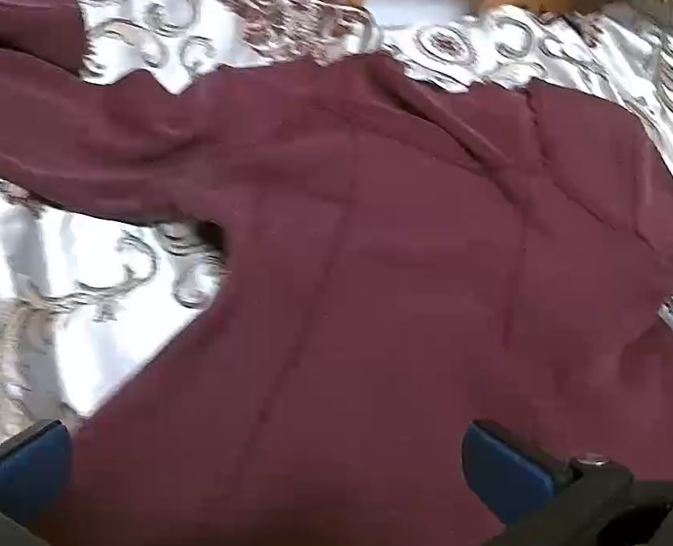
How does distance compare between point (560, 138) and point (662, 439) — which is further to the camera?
point (560, 138)

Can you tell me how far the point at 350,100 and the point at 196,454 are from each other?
31.5 cm

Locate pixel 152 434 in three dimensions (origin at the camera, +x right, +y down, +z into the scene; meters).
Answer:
(-0.074, 0.066, 0.233)

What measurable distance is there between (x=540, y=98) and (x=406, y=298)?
251mm

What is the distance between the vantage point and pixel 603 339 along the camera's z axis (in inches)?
12.53

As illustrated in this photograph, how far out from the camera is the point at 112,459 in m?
0.216

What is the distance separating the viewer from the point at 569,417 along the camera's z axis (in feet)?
0.902

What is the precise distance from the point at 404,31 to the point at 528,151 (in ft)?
0.730

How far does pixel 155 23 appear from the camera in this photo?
1.604 feet

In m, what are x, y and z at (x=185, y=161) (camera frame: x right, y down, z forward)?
(-0.101, -0.076, 0.398)

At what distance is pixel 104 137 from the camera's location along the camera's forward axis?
386 mm

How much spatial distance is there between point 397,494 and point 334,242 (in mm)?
169

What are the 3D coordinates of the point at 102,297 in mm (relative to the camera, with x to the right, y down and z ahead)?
(-130, 14, 320)

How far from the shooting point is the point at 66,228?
0.345 meters

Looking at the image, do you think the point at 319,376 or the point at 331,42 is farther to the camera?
the point at 331,42

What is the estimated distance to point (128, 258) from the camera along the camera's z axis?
349 millimetres

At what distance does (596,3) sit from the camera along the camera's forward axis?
64.6 centimetres

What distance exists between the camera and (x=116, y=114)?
1.306 ft

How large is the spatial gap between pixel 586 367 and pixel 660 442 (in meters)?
0.058

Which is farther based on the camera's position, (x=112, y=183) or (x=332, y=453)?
(x=112, y=183)

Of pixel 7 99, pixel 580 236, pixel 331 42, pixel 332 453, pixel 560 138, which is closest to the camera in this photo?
pixel 332 453

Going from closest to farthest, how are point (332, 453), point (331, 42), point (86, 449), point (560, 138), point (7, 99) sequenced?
point (86, 449), point (332, 453), point (7, 99), point (560, 138), point (331, 42)

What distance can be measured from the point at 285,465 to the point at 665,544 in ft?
0.636
